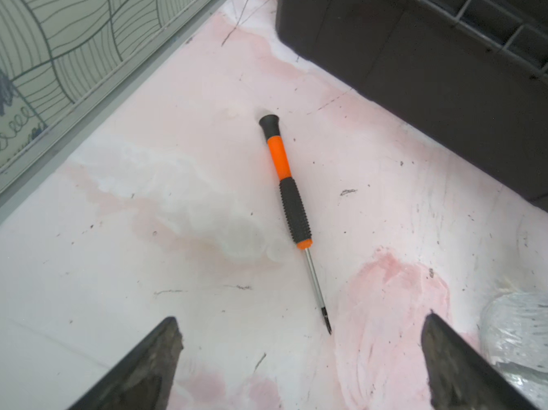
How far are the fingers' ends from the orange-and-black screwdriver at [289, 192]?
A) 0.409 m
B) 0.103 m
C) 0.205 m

B

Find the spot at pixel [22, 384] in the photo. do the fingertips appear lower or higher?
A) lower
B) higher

B

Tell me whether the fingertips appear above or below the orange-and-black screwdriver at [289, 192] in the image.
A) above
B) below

B

